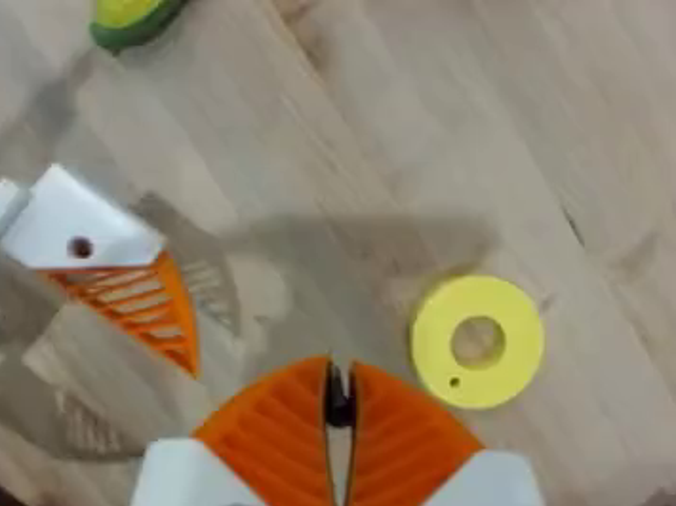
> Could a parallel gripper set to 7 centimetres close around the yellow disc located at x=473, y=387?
No
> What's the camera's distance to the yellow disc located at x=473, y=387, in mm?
About 466 millimetres
